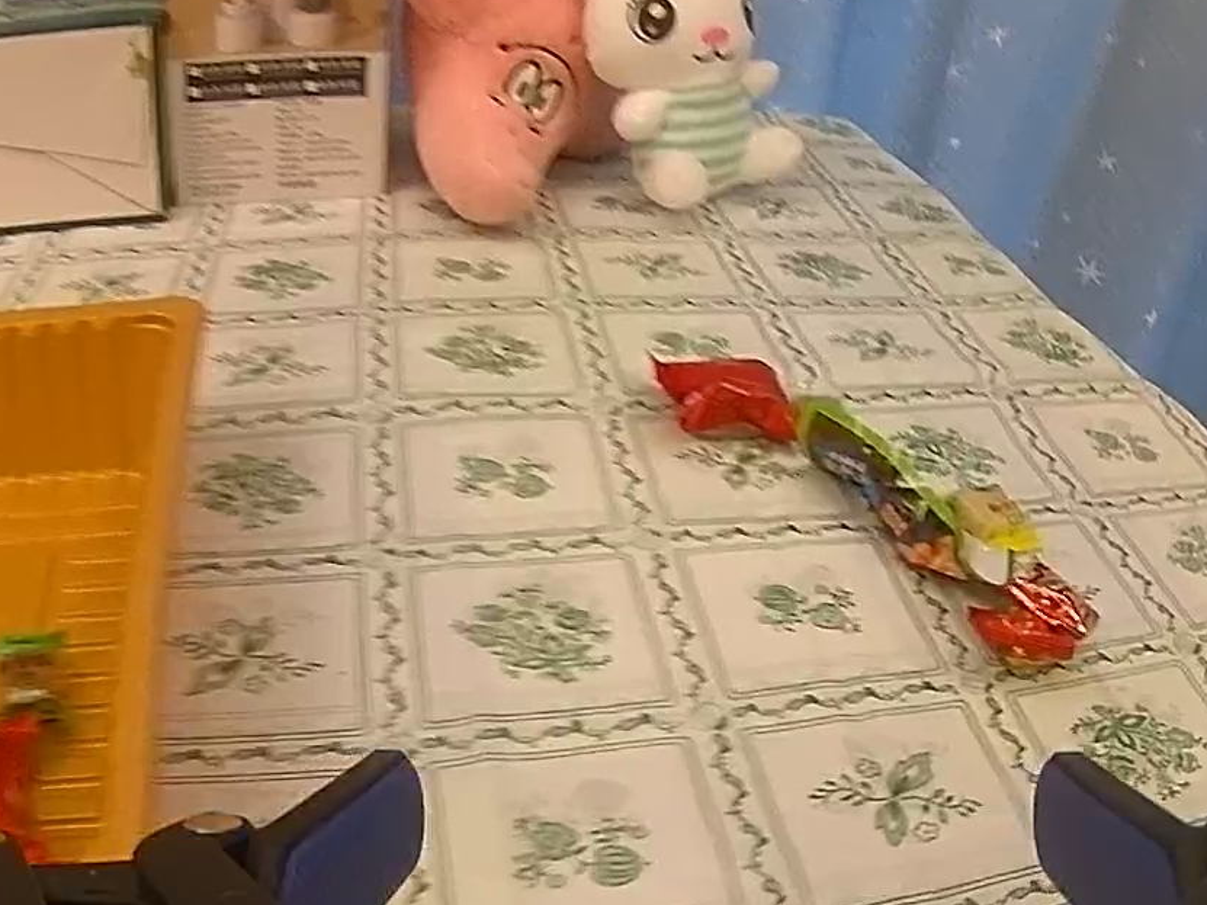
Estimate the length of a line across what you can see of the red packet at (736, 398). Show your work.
Physical size ~ 5.7 cm
Edge pixels: (662, 393), (793, 403)
Size in the image = sqrt((793 - 662)**2 + (403 - 393)**2) = 131 px
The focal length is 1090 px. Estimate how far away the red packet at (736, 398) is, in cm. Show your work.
Distance = focal length * physical size / size in the image = 1090 * 5.7 / 131 = 47.4 cm
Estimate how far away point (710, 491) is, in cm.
44.1
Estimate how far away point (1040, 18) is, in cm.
85.7
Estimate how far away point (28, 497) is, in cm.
36.9
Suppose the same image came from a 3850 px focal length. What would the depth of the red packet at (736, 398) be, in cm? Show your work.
Distance = focal length * physical size / size in the image = 3850 * 5.7 / 131 = 167.5 cm
